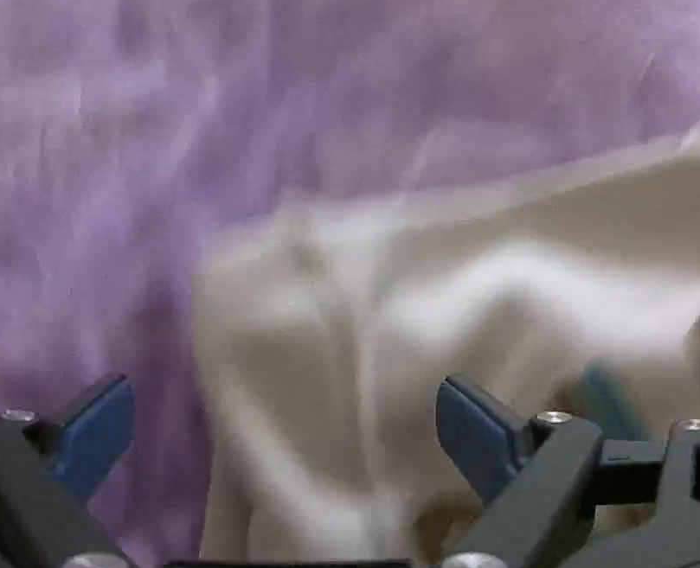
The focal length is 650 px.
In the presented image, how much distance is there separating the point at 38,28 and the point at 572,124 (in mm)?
260

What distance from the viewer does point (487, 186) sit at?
0.25 metres

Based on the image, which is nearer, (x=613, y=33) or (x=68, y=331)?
(x=68, y=331)

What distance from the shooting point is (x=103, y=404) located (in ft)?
0.39

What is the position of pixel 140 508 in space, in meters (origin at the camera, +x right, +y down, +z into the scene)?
(-0.059, 0.066, 0.173)

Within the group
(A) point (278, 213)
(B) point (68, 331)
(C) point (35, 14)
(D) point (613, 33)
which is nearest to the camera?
(B) point (68, 331)

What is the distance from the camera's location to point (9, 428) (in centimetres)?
9.0

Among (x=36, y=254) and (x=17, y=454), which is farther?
(x=36, y=254)

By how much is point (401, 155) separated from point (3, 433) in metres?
0.20

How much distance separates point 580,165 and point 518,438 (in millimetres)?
188

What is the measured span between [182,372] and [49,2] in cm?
21.6

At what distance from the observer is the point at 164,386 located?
19.3cm

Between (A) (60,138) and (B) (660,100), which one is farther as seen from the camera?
(B) (660,100)

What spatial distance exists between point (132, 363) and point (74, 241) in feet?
0.18

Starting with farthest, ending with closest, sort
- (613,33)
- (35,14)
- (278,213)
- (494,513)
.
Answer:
1. (613,33)
2. (35,14)
3. (278,213)
4. (494,513)

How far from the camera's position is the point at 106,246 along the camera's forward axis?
0.712 ft

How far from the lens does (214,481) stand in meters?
0.17

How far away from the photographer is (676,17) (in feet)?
1.10

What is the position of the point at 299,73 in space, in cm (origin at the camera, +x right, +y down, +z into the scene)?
(-2.1, -9.2, 27.4)

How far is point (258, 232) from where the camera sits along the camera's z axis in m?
0.23

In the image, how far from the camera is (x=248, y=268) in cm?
18.9

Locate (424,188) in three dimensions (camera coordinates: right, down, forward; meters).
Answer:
(0.029, -0.036, 0.245)

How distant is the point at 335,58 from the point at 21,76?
14.5cm
